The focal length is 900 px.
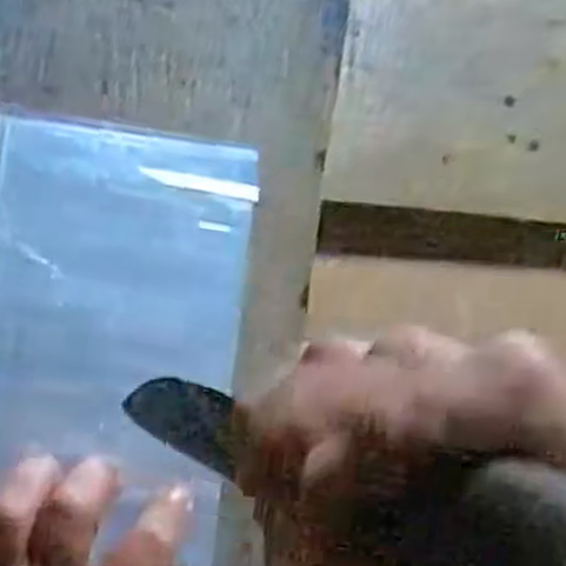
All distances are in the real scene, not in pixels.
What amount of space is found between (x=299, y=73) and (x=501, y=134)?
123 millimetres

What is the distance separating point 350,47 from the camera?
0.453 m

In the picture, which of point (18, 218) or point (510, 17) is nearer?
point (18, 218)

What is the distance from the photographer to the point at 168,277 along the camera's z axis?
0.384 metres

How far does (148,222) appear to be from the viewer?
1.257 feet

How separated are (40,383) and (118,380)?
33 millimetres

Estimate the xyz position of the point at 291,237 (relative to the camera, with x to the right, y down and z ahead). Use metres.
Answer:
(0.003, -0.019, 0.403)

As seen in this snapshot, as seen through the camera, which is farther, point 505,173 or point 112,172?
point 505,173

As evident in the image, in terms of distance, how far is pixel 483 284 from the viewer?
499mm

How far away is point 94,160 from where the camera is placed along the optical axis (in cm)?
37.7

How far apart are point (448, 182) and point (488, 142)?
0.031 meters

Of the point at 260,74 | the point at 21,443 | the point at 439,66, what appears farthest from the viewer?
the point at 439,66

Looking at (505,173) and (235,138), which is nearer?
(235,138)

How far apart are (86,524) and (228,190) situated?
153mm

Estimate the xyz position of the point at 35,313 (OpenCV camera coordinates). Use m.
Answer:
(-0.103, 0.012, 0.369)

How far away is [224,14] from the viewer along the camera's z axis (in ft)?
1.295

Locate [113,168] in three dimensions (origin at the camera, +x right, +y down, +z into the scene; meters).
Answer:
(-0.071, -0.048, 0.379)

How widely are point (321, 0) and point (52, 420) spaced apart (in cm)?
21.1

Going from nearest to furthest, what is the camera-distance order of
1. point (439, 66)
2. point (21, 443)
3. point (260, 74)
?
point (21, 443), point (260, 74), point (439, 66)

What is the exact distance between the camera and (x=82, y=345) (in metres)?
0.373

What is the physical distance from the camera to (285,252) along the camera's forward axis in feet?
1.315

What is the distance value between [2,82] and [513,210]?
0.255 m

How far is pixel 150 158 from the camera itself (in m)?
0.384
